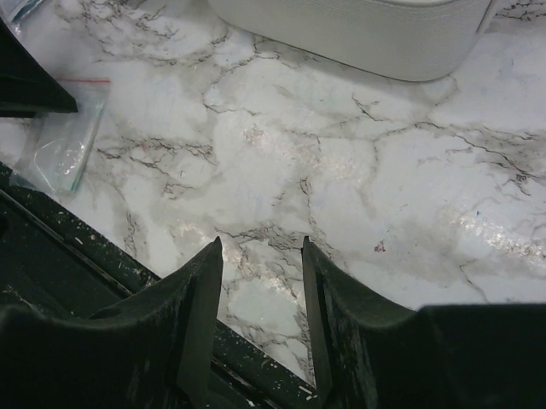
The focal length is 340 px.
What's the range from the camera to point x=111, y=212 in cm? No need to be exact. Tell me briefly. 31 cm from the camera.
What's the range from the camera to point x=186, y=173 in cm? No need to be exact. Tell me briefly. 28 cm from the camera.
What's the range from the camera to point x=119, y=60 in cm? No need to be exact. Tell me briefly. 32 cm from the camera.
What's the range from the camera to point x=479, y=210 in cm? No need to be exact. Tell me briefly. 21 cm from the camera.
What's the range from the camera to point x=145, y=301 in cm? No need to be exact. Tell me briefly. 8 cm from the camera.
What's the range from the camera to point x=117, y=220 in cm? No need to be exact. Tell me briefly. 30 cm from the camera.
